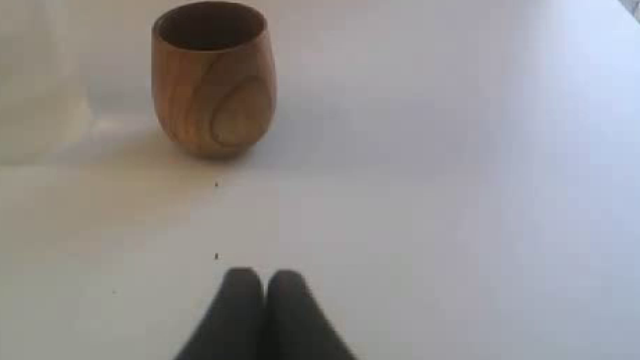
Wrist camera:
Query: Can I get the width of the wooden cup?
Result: 3 inches
